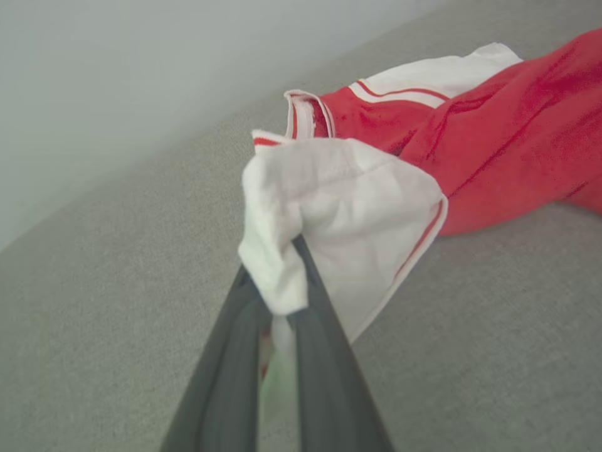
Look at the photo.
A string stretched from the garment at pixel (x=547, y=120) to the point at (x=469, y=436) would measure 7 inches.
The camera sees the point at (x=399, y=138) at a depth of 9 inches.
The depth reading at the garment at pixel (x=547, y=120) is 7 inches.
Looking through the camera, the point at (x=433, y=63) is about 11 inches away.
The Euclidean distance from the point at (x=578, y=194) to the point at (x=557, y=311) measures 3 inches.
